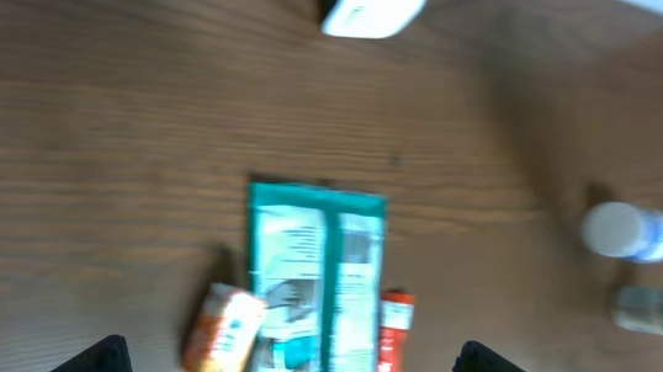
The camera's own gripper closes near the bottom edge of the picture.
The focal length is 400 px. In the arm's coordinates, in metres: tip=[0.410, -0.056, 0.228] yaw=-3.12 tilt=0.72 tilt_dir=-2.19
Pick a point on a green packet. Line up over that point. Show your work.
Green packet: pixel (316, 226)
Spot straight below the gripper: (154, 291)
Offset right in the image ≈ 0.128 m
Offset up in the image ≈ 0.053 m
Image right, in the arm's axes = (cos(yaw), sin(yaw)) = (cos(-3.12), sin(-3.12)) = (-1.000, -0.022)
Image up, in the arm's axes = (-sin(yaw), cos(yaw)) = (0.022, -1.000)
Move = offset right × image right + offset up × image up = 0.128 × (-1.000, -0.022) + 0.053 × (0.022, -1.000) = (-0.127, -0.056) m
New position = tip + move = (0.410, -0.056) + (-0.127, -0.056) = (0.283, -0.112) m
Distance to move = √((-0.127)² + (-0.056)²) = 0.139 m
Lined up before moving (within 0.02 m)? 0.139 ≥ 0.02, so no
